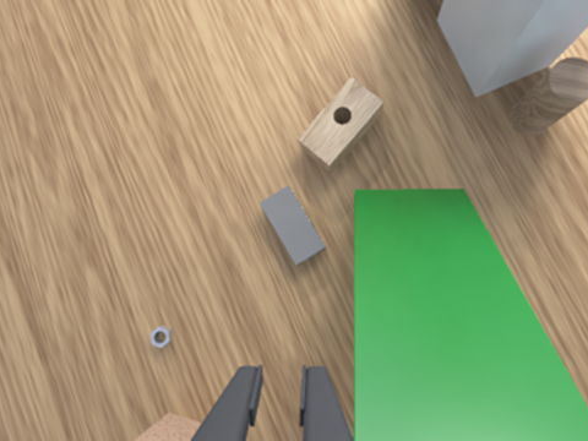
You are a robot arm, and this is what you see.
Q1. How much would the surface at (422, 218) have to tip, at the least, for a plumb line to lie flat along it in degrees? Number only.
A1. 38

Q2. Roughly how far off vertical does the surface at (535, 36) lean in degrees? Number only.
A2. 0

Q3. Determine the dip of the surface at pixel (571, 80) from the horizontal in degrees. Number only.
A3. 0

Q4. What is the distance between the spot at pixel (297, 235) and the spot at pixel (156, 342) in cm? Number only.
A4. 15.6

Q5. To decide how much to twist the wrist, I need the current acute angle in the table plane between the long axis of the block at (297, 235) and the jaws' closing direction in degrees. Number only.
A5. 58

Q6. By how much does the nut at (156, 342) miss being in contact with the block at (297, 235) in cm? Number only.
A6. 12.7

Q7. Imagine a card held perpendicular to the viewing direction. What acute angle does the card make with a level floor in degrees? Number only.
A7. 12

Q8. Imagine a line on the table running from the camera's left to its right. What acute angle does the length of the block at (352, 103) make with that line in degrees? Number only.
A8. 49

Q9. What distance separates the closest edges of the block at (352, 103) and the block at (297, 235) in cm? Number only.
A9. 3.5

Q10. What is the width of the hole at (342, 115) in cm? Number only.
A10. 1.6

